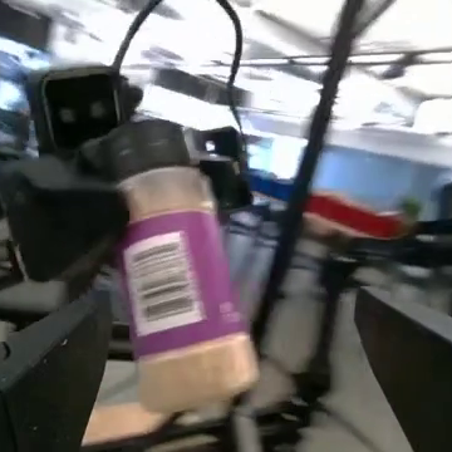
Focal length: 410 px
Input: Looking at this picture, how long is the black lid?
Output: About 3.4 cm.
